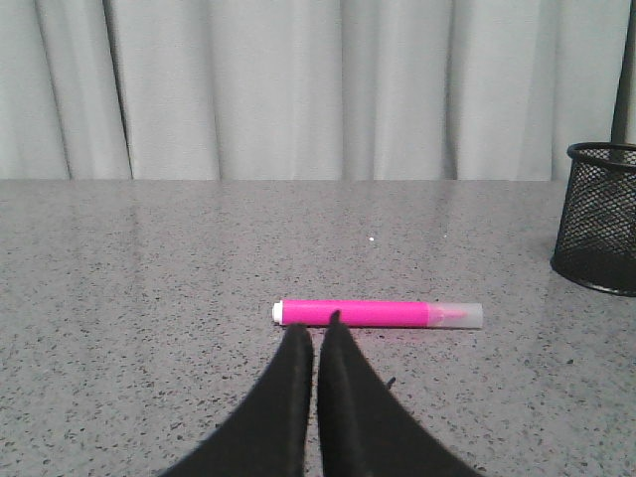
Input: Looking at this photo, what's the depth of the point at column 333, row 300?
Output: Around 0.311 meters
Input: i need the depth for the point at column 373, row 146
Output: Around 0.645 meters
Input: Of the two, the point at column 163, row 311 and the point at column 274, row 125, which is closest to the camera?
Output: The point at column 163, row 311
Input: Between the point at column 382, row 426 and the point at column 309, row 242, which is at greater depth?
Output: The point at column 309, row 242
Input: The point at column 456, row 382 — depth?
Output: Around 0.262 meters
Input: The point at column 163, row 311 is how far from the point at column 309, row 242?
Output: Around 0.154 meters
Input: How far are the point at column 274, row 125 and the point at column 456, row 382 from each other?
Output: Around 0.437 meters
